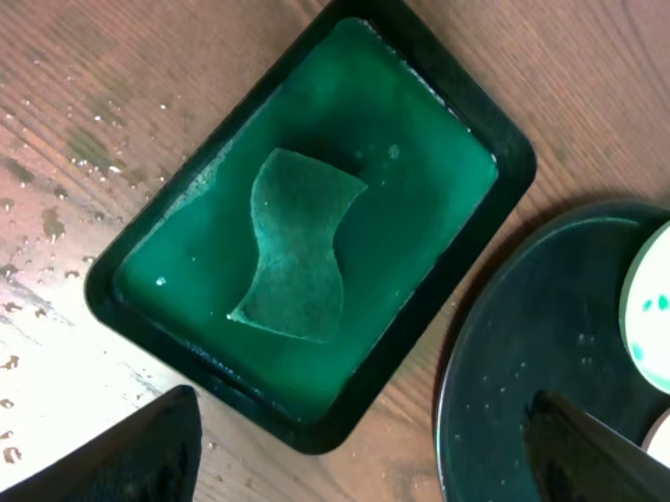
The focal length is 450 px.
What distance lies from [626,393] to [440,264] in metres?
0.236

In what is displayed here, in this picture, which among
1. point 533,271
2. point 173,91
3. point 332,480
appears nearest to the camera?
point 173,91

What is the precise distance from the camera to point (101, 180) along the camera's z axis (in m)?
0.287

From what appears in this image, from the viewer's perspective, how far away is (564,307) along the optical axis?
1.256ft

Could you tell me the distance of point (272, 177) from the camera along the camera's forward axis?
11.63 inches

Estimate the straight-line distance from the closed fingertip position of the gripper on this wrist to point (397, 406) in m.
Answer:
0.273

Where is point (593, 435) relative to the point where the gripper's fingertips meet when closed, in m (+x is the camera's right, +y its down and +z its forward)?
(0.036, -0.004, -0.026)

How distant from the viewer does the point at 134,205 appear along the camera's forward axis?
29.3 centimetres

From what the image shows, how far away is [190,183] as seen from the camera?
0.978ft

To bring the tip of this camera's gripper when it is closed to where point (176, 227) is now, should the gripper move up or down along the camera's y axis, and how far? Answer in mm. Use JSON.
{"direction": "up", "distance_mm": 49}

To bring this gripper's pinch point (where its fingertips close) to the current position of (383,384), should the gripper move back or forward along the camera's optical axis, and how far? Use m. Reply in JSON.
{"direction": "forward", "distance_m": 0.214}

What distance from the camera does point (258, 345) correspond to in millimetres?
316

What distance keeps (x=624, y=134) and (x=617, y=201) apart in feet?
0.218

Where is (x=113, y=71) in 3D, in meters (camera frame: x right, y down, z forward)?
(-0.136, -0.110, 0.286)

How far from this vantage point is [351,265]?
1.087ft

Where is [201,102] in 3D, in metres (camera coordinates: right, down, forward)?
(-0.086, -0.097, 0.301)

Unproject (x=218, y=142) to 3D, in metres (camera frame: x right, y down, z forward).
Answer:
(-0.075, -0.071, 0.301)

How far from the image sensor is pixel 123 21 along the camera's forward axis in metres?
0.286

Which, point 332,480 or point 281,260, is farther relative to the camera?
point 332,480

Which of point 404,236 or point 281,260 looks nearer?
point 281,260

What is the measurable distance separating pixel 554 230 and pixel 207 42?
29.8 centimetres

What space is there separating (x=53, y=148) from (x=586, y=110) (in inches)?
16.07

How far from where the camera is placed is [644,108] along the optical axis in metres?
0.402

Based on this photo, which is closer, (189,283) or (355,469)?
(189,283)

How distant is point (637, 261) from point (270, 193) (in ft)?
1.052

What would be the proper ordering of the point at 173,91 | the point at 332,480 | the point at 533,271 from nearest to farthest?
the point at 173,91
the point at 332,480
the point at 533,271

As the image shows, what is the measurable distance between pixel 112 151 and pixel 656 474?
30.7 centimetres
